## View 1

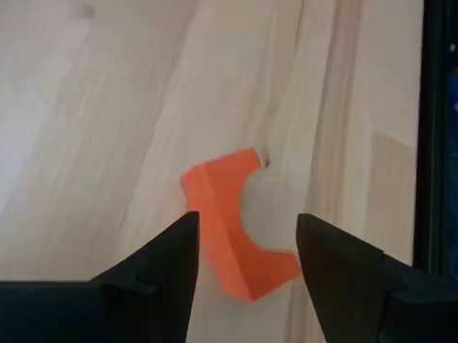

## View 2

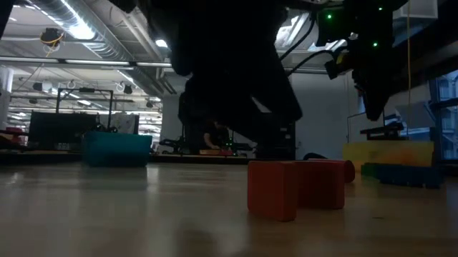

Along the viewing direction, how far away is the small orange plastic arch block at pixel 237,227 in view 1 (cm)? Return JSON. {"answer_cm": 13.1}
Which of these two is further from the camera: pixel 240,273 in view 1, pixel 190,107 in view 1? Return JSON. {"answer": "pixel 190,107 in view 1"}
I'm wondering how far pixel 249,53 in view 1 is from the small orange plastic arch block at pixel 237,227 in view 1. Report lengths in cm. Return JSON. {"answer_cm": 11.4}
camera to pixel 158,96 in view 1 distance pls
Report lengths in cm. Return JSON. {"answer_cm": 16.0}
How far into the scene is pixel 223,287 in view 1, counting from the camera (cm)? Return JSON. {"answer_cm": 14.0}
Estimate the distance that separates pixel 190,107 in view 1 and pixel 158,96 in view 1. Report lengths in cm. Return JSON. {"answer_cm": 1.7}
